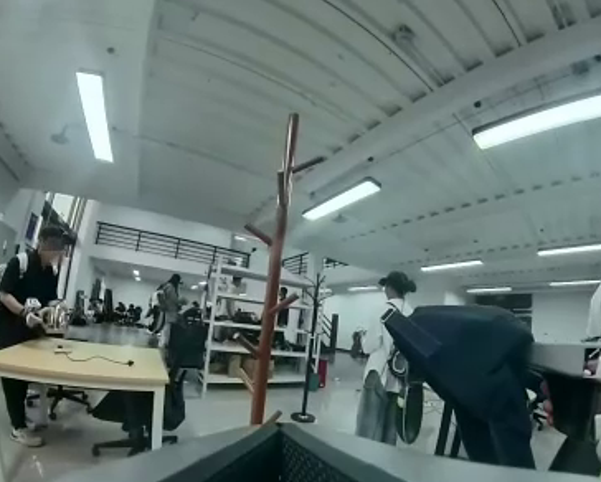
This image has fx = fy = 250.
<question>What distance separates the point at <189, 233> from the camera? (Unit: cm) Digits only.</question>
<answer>538.9</answer>
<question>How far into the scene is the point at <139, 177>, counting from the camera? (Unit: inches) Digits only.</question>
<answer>120.4</answer>
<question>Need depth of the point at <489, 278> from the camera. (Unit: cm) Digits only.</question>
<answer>512.6</answer>
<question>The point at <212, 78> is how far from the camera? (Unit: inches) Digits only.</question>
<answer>71.2</answer>
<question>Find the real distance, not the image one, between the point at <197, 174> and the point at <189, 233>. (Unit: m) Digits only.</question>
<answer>2.661</answer>
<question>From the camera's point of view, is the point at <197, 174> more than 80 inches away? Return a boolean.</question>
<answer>true</answer>
